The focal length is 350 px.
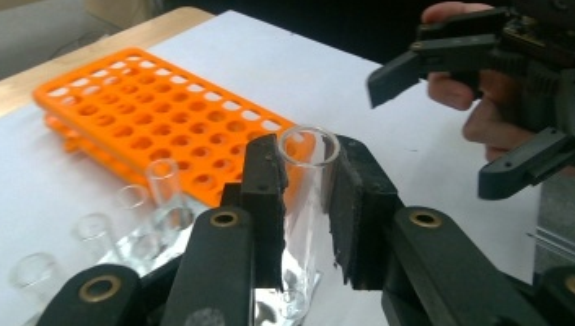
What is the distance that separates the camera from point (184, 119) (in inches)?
12.32

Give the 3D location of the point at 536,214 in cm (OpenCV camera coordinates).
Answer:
(23.2, 4.8, 34.1)

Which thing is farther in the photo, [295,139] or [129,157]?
[129,157]

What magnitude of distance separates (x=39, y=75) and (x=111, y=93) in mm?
207

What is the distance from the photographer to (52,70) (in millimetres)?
451

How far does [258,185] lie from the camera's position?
0.08m

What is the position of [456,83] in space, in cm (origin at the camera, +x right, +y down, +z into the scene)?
(11.3, -5.3, 24.2)

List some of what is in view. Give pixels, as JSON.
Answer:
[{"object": "glass tube", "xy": [305, 201]}]

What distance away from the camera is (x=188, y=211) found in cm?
20.6

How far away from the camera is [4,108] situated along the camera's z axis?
15.16 inches

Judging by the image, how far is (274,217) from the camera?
0.08 metres

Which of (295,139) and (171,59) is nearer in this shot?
(295,139)

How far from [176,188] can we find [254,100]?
9.94 inches

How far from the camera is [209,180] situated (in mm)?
264

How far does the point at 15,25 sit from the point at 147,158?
6.622 feet

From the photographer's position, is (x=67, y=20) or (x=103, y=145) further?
(x=67, y=20)

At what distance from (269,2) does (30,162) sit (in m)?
0.96

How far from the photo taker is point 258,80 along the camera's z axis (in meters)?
0.45
